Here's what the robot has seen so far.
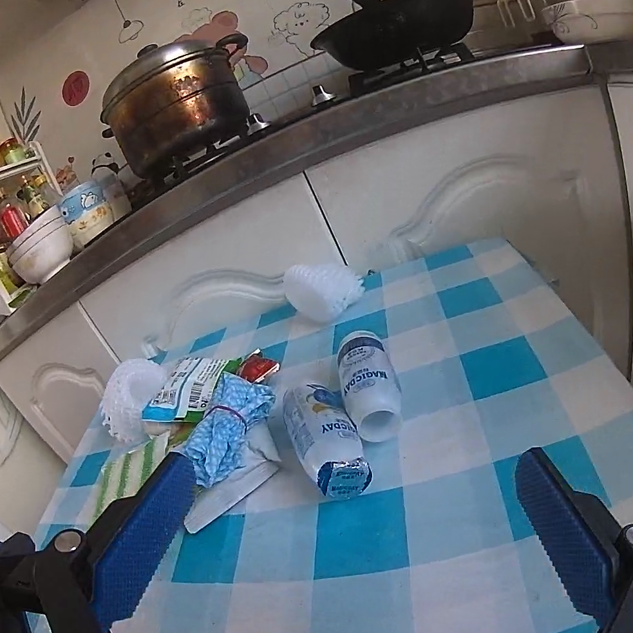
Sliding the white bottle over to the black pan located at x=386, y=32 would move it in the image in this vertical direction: up.
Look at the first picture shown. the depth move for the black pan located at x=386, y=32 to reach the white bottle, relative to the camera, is closer
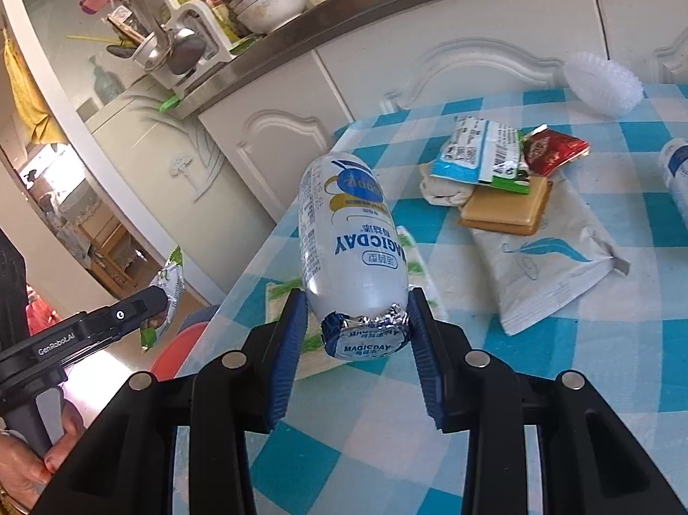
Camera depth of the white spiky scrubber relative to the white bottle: farther.
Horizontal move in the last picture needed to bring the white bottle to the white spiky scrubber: right.
